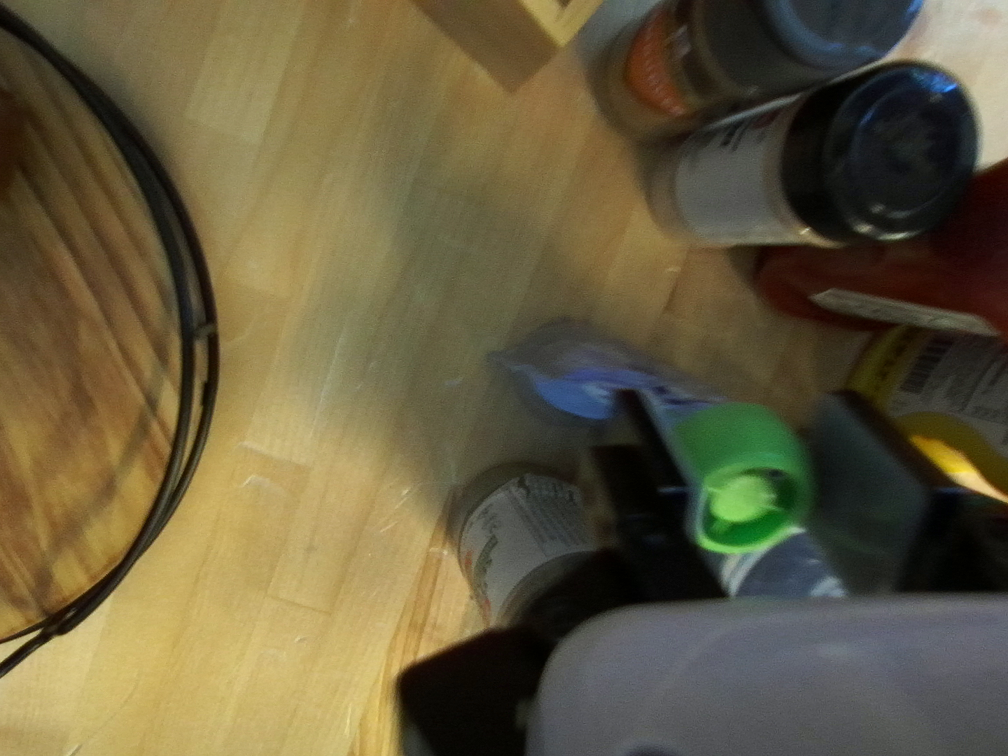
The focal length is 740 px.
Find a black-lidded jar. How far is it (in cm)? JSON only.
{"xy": [834, 169], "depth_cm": 18.6}
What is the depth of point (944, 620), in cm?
7.9
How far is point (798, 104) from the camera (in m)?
0.199
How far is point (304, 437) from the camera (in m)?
0.289
